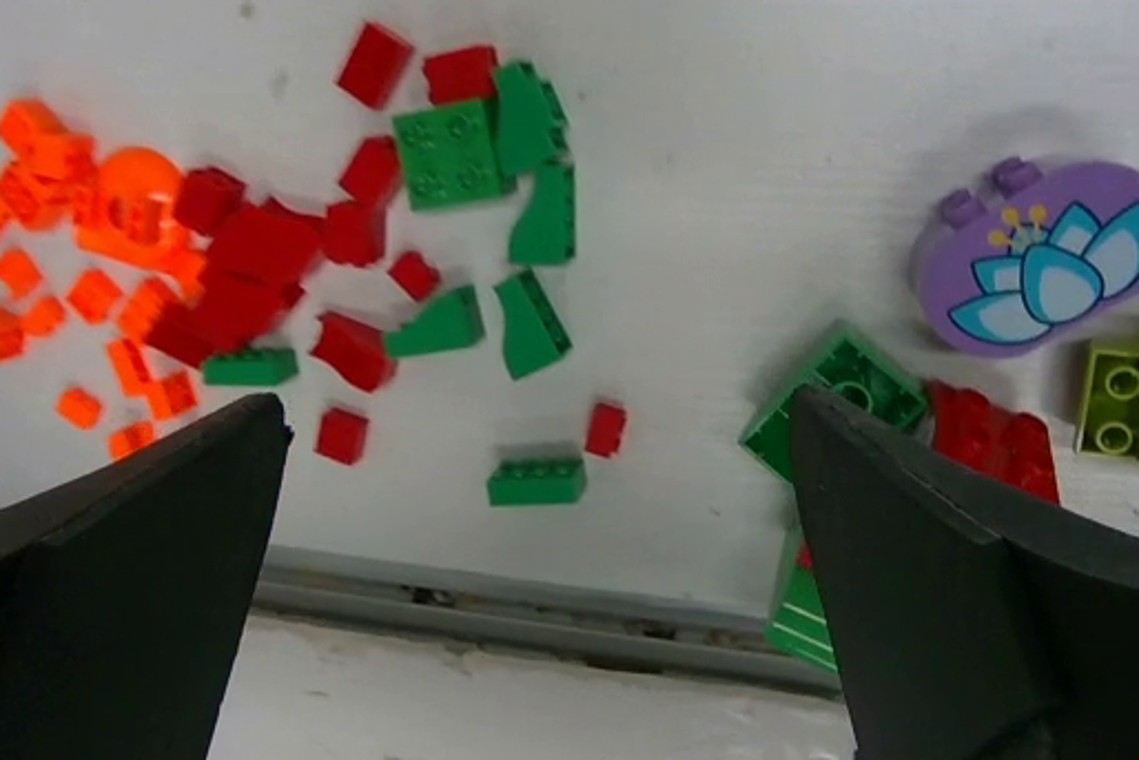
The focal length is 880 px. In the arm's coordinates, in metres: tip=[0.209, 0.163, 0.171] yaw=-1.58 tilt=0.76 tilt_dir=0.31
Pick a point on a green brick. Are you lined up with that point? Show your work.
Green brick: pixel (444, 142)
Spot straight below the gripper: (677, 285)
Gap right in the picture ≈ -0.070 m
Gap up in the picture ≈ 0.046 m
Picture right, in the arm's axes = (cos(yaw), sin(yaw)) = (cos(-1.58), sin(-1.58)) = (-0.009, -1.000)
Picture up, in the arm's axes = (-sin(yaw), cos(yaw)) = (1.000, -0.009)
Move = gap right × picture right + gap up × picture up = -0.070 × (-0.009, -1.000) + 0.046 × (1.000, -0.009) = (0.047, 0.070) m
New position = tip + move = (0.209, 0.163) + (0.047, 0.070) = (0.256, 0.233) m
Distance to move = √(0.047² + 0.070²) = 0.084 m
Lined up (within 0.02 m)? 0.084 ≥ 0.02, so no
